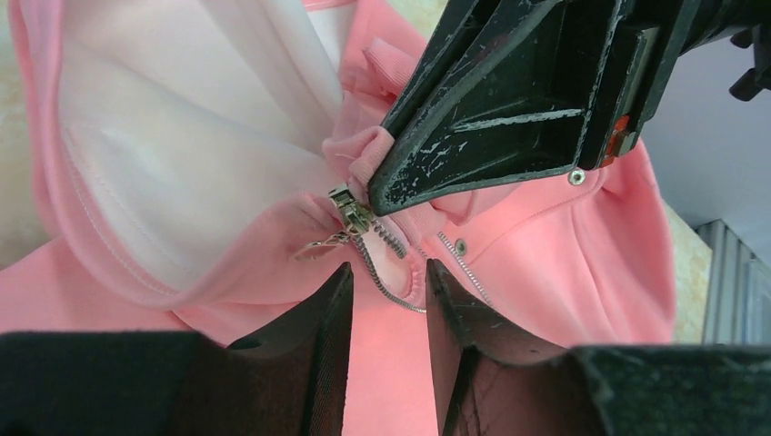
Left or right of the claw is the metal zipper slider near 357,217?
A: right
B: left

B

